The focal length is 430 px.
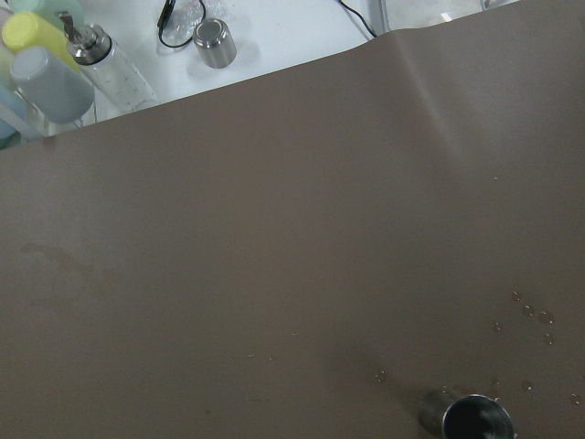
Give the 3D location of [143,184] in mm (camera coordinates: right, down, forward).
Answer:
(-186, -47, 530)

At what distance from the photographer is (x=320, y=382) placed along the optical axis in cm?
40.6

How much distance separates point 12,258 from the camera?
532 mm

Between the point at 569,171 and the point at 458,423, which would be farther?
the point at 569,171

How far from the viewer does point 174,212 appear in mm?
506

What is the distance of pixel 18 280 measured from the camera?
0.52m

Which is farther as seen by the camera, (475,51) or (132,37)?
(132,37)

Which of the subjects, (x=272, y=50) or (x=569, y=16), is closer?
(x=569, y=16)

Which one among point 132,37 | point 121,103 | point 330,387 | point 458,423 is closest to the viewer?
point 458,423

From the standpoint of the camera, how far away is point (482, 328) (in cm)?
39.3

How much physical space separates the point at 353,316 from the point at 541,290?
0.577 ft

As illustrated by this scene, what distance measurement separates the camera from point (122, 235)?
0.51 meters

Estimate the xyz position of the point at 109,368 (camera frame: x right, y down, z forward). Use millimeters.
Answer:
(-197, 157, 455)

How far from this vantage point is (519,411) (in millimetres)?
365

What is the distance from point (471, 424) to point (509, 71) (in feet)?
1.24

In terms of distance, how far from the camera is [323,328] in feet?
1.39

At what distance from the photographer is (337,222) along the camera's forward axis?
459 millimetres

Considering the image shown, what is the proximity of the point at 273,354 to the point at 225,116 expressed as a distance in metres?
0.30

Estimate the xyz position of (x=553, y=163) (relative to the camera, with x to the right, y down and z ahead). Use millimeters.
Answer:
(265, -60, 432)

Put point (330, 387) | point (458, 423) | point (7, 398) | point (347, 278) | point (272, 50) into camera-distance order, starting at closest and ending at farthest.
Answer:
1. point (458, 423)
2. point (330, 387)
3. point (347, 278)
4. point (7, 398)
5. point (272, 50)

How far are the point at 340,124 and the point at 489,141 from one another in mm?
163

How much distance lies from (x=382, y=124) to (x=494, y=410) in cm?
31.4

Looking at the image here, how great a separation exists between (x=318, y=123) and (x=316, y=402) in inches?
12.06
